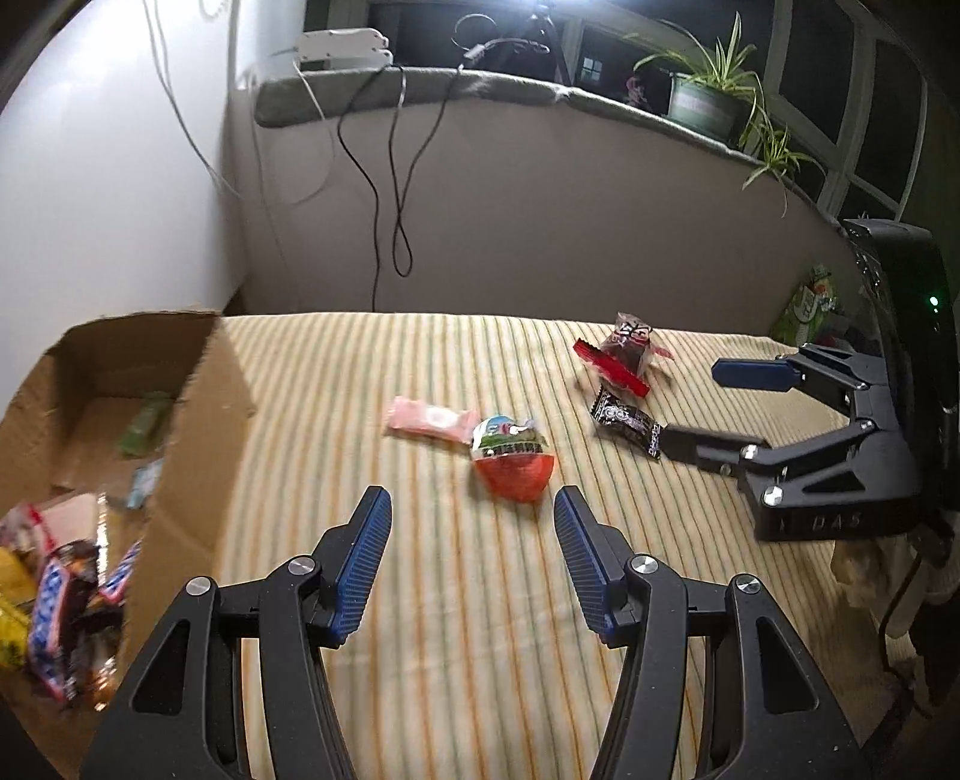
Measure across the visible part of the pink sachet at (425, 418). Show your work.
Actual span ≈ 4.9 cm
Edges: (384, 412), (474, 427)
Apparent span = sqrt((474 - 384)^2 + (427 - 412)^2) = 91 px
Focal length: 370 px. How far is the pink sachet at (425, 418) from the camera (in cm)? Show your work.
Depth = focal length * actual span / apparent span = 370 * 4.9 / 91 = 19.9 cm
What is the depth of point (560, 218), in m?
0.508
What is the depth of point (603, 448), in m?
0.200
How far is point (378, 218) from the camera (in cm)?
49.0
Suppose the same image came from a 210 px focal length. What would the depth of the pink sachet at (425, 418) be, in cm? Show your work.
Depth = focal length * actual span / apparent span = 210 * 4.9 / 91 = 11.3 cm
